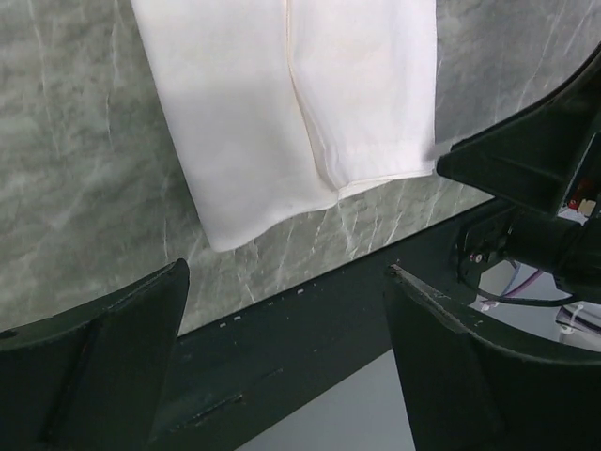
L/R offset from the gripper to the cloth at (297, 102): 0.3 centimeters to the right.
fingertip advance needed to reach the cloth: 12.2 centimeters.
